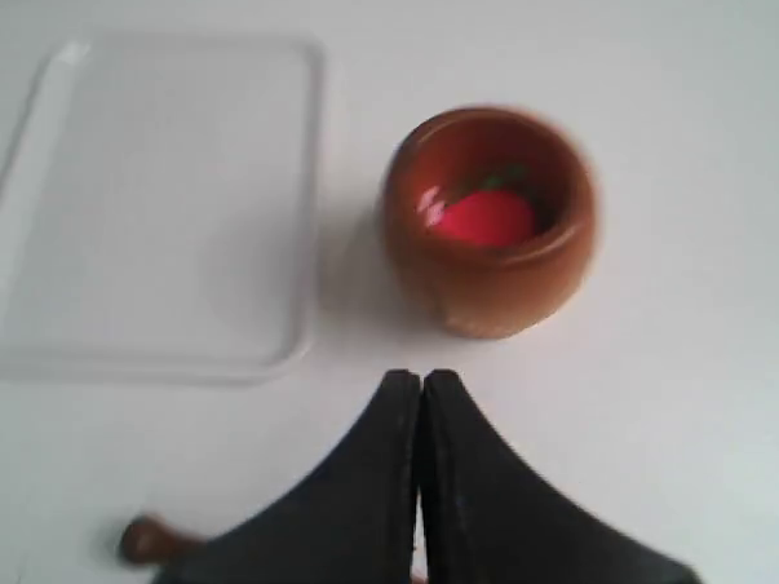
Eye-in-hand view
Prompt: Measured only along the gripper's pointing direction, how far away from the fingertips is the mortar located at column 498, row 278? Roughly is fine.
Response: 0.14 meters

Prompt: Quick one: lateral offset from the jaws to the mortar located at column 498, row 278? Roughly is fine.
Response: Right 0.04 meters

